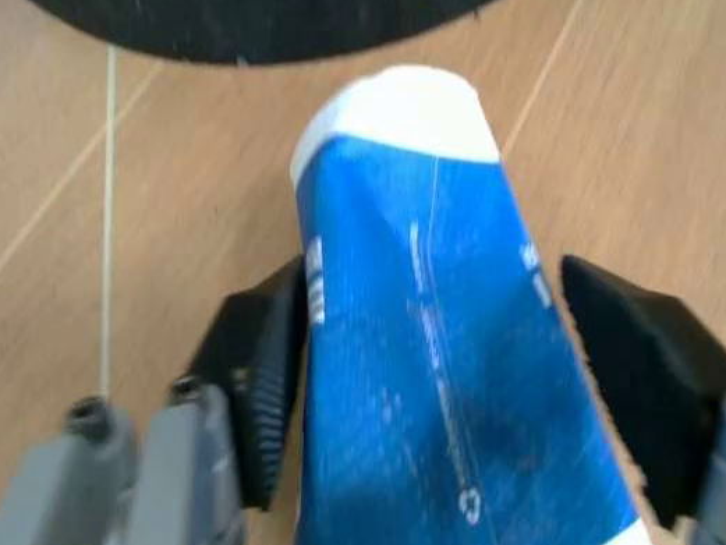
What's the depth of the point at <133, 266> in this frame, in inches? Answer: About 7 inches
What's the depth of the point at <22, 393> in this frame, in inches? Answer: About 6 inches
What's the depth of the point at <123, 109> in this frame, in inches? Answer: About 7 inches
